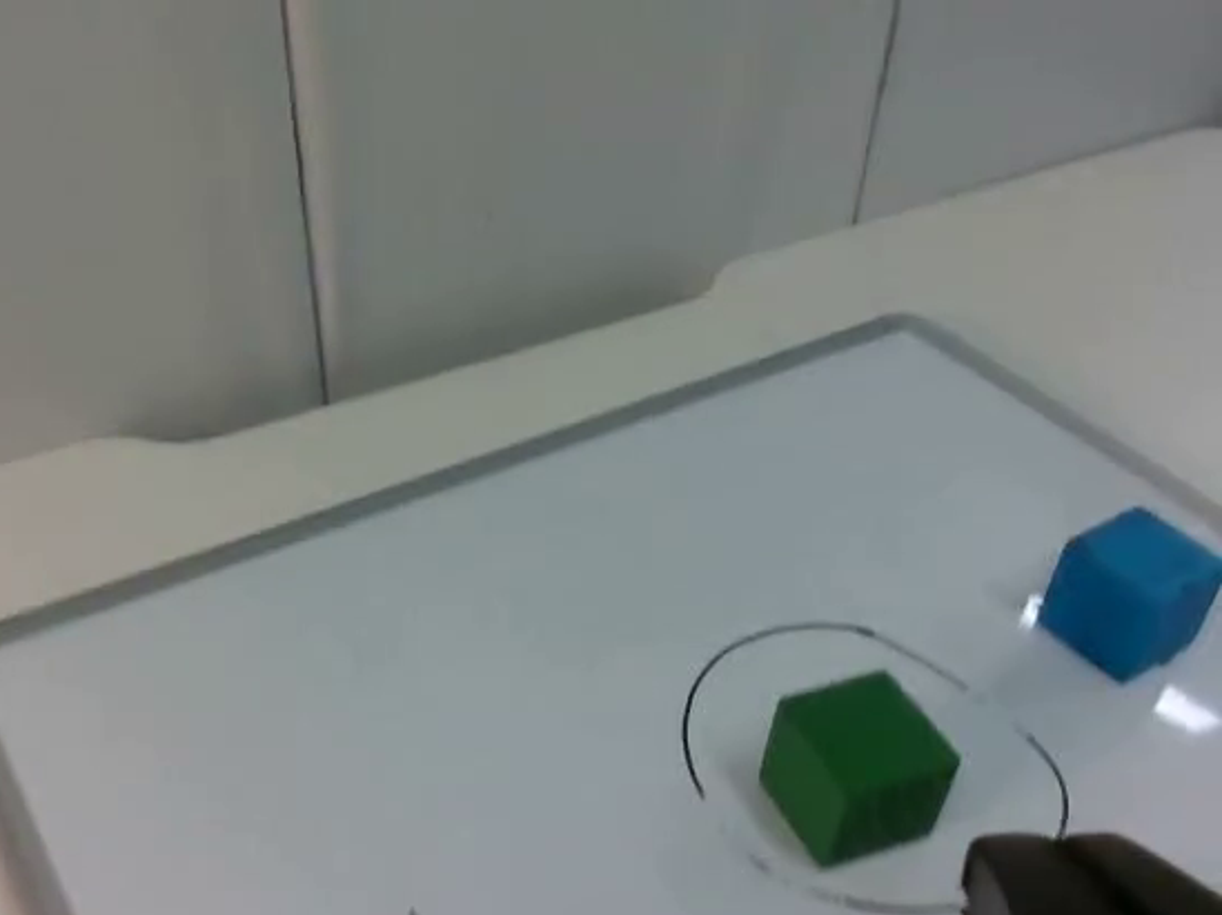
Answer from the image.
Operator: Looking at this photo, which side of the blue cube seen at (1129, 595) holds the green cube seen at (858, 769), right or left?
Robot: left
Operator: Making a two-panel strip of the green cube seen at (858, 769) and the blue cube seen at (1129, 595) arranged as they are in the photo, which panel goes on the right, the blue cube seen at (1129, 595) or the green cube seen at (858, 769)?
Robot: the blue cube
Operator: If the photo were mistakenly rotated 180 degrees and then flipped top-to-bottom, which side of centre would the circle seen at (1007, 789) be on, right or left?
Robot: left
